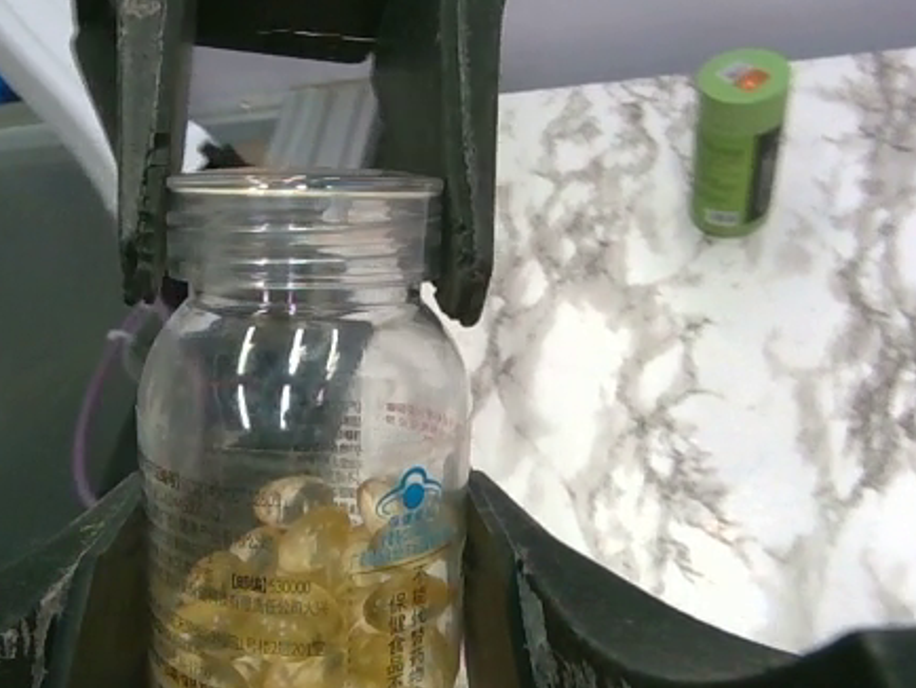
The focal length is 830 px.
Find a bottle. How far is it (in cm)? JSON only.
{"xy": [304, 395], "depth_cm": 10.4}
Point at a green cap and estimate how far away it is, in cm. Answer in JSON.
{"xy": [746, 83], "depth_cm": 46.1}
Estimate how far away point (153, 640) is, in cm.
12.4
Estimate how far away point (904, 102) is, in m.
0.561
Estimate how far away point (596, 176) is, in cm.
60.1
